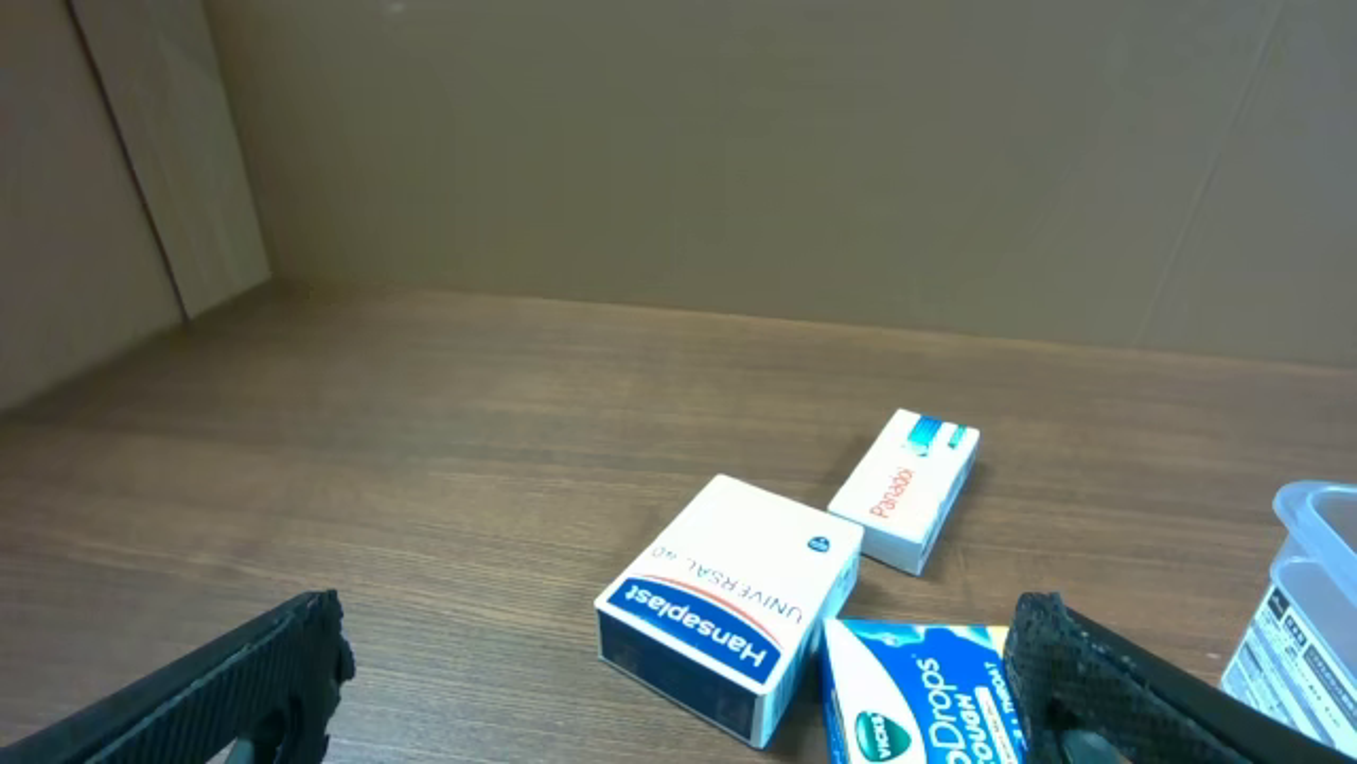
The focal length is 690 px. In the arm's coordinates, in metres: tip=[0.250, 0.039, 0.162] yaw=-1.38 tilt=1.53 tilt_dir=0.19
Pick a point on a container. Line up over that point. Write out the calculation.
Container: pixel (1294, 665)
Going straight down, the gripper lands: below the image
Gap right in the image: about 0.209 m
Gap up in the image: about 0.089 m
Image right, in the arm's axes = (cos(yaw), sin(yaw)) = (cos(-1.38), sin(-1.38)) = (0.190, -0.982)
Image up, in the arm's axes = (-sin(yaw), cos(yaw)) = (0.982, 0.190)
Move = gap right * image right + gap up * image up = 0.209 * (0.190, -0.982) + 0.089 * (0.982, 0.190) = (0.127, -0.188) m
Target = tip + move = (0.250, 0.039) + (0.127, -0.188) = (0.377, -0.149) m
Distance to move = sqrt(0.127^2 + (-0.188)^2) = 0.227 m
Lined up before the move (within 0.02 m)? 0.227 >= 0.02, so no
